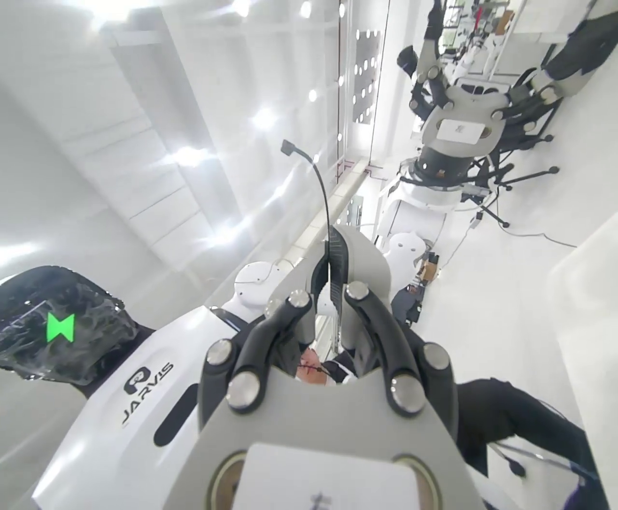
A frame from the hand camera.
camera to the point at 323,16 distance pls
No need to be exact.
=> About 17 ft
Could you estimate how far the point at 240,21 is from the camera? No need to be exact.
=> About 12 ft
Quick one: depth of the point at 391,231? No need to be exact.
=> About 1 ft
